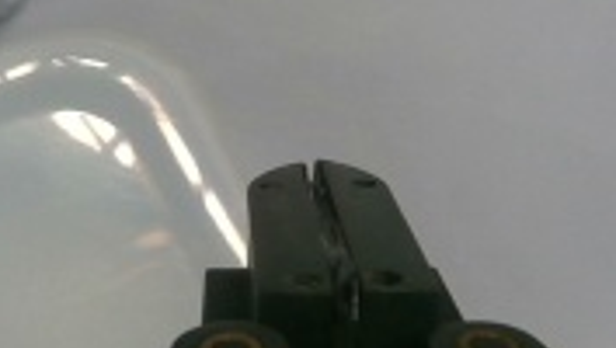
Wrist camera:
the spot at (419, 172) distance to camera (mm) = 203
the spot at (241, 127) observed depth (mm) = 205
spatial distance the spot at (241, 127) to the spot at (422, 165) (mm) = 49
